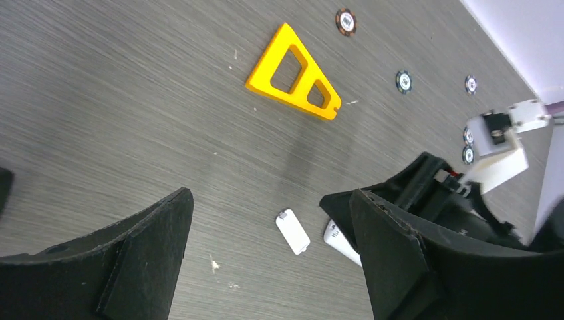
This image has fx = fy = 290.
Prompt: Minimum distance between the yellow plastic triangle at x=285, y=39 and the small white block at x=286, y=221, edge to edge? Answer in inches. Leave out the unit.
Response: 4.9

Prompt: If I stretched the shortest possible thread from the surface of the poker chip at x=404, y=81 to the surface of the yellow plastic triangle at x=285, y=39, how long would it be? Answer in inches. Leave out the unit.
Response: 5.7

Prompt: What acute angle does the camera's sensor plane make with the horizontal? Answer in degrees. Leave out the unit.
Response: 29

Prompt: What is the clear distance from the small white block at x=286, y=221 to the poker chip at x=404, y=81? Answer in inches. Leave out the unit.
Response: 11.0

